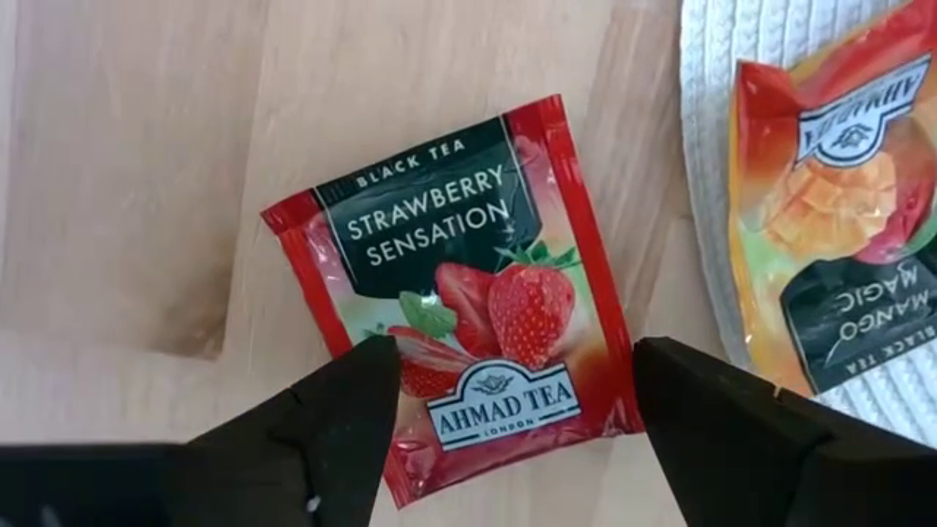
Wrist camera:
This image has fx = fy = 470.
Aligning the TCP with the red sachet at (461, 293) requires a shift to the left.
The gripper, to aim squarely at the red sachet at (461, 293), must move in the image up.
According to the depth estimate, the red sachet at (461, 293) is 3 inches from the camera.
